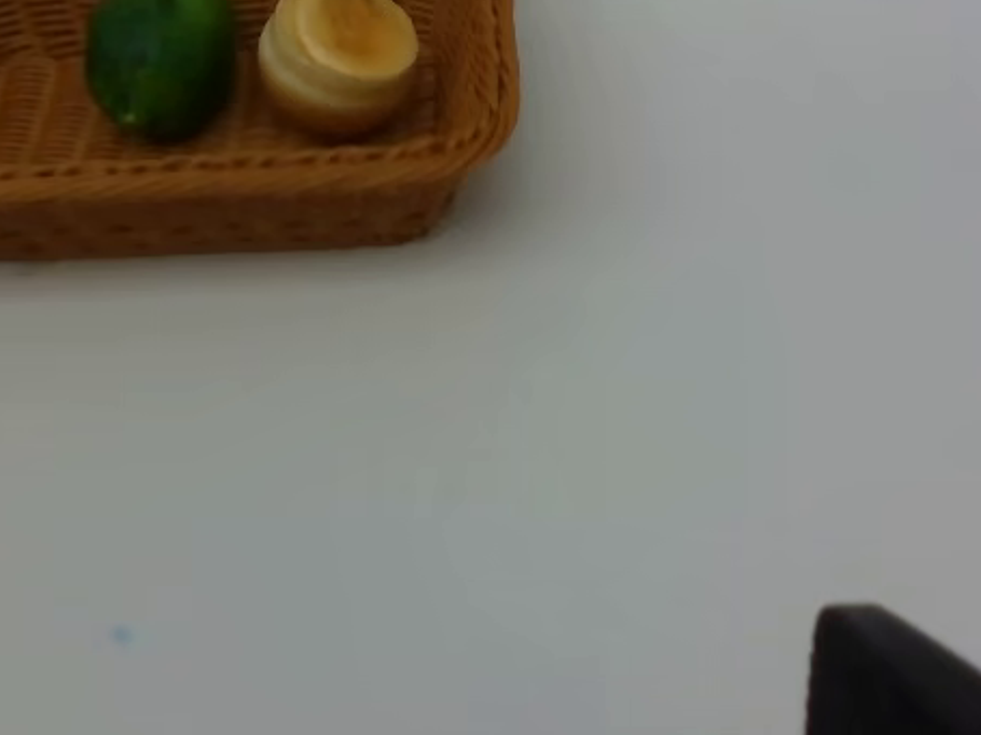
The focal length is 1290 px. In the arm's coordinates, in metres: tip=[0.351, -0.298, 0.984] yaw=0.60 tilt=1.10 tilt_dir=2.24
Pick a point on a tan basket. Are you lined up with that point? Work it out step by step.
Tan basket: pixel (156, 229)
Going straight down, the gripper lands: below the image
Error right in the image ~ -0.106 m
Error up in the image ~ 0.333 m
Image right, in the arm's axes = (cos(yaw), sin(yaw)) = (cos(0.60), sin(0.60)) = (0.825, 0.565)
Image up, in the arm's axes = (-sin(yaw), cos(yaw)) = (-0.565, 0.825)
Move = error right * image right + error up * image up = -0.106 * (0.825, 0.565) + 0.333 * (-0.565, 0.825) = (-0.276, 0.215) m
Goal = tip + move = (0.351, -0.298) + (-0.276, 0.215) = (0.075, -0.083) m
Length of the move = sqrt((-0.276)**2 + 0.215**2) = 0.350 m
Lined up (within 0.02 m)? 0.350 >= 0.02, so no
